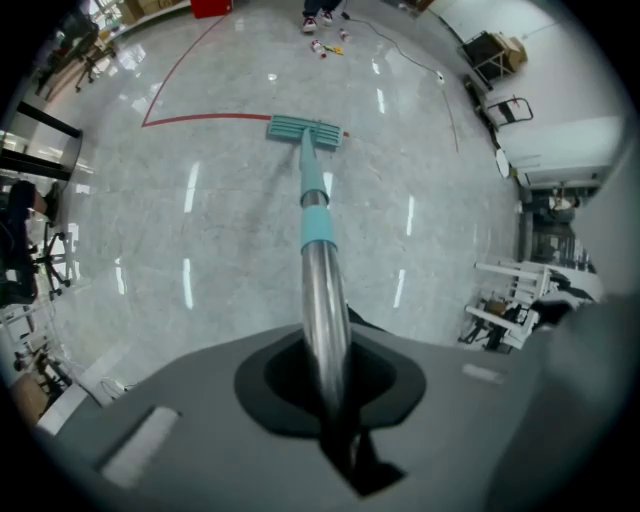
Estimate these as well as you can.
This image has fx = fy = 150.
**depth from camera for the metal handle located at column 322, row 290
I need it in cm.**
8.2 cm

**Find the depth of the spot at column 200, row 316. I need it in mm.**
584 mm

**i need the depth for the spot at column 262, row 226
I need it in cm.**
61.7 cm

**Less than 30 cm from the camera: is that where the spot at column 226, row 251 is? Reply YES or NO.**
NO

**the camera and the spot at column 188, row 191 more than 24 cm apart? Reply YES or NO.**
YES

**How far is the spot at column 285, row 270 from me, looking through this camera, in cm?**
66.8 cm

